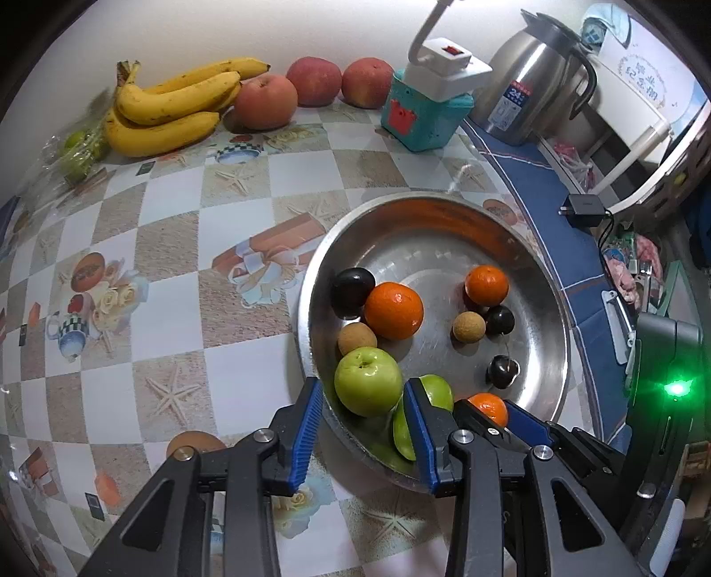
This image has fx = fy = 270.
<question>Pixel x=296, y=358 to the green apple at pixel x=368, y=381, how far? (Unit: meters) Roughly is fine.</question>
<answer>0.06 m</answer>
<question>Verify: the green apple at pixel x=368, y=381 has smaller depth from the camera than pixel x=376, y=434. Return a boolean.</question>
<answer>true</answer>
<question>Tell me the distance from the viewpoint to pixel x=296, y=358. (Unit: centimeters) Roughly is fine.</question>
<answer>18 cm</answer>
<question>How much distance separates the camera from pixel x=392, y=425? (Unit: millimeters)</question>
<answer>162 mm</answer>
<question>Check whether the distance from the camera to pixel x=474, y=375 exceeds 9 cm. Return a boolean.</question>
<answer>true</answer>
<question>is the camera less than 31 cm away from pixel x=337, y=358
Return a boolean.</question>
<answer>true</answer>
